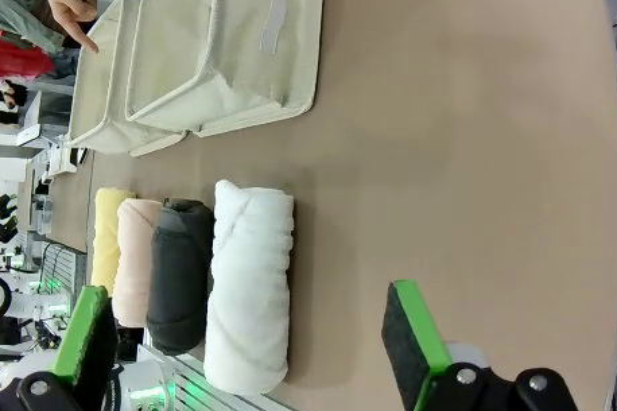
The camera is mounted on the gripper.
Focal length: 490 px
Is a finger opening of 19 cm wide enough for the white towel seen at (249, 298)?
Options: No | Yes
=> Yes
So if the white towel seen at (249, 298) were to go to where the dark grey towel seen at (183, 227) is, what's that move in the camera's left/right, up/down and forward/back?
Options: 8.7 cm to the left, 5.1 cm up, 15.4 cm forward | 8.7 cm to the right, 5.1 cm up, 15.4 cm forward | 8.7 cm to the right, 5.1 cm down, 15.4 cm forward | 8.7 cm to the left, 5.1 cm down, 15.4 cm forward
=> 8.7 cm to the left, 5.1 cm up, 15.4 cm forward
